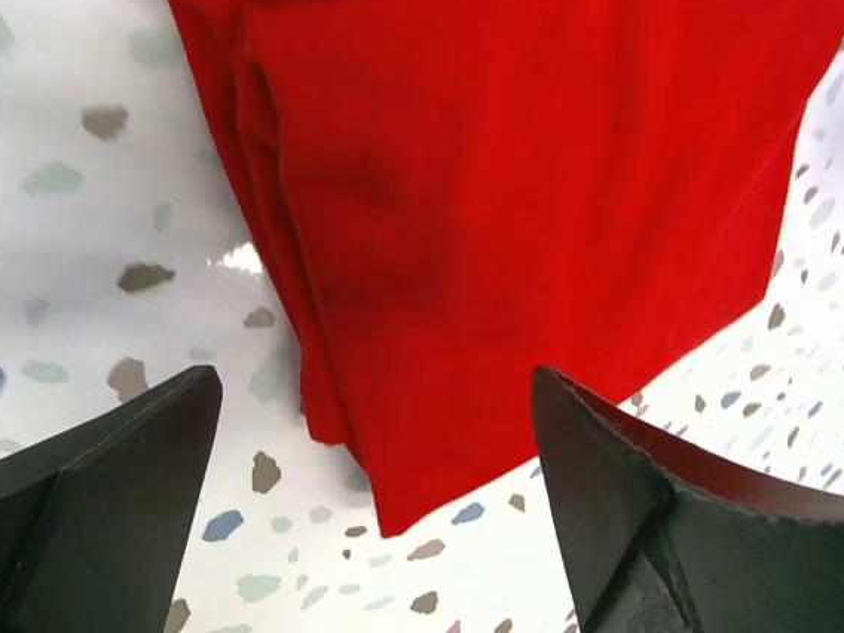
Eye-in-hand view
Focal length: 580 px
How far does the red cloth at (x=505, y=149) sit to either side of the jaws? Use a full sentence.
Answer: I need to move sideways to line up with the red cloth at (x=505, y=149), and the move is 4.0 cm to the right.
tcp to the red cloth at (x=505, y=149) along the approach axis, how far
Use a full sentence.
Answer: Ignoring sideways offset, the red cloth at (x=505, y=149) is ahead of the fingertips along the gripper's axis by 7.0 cm.
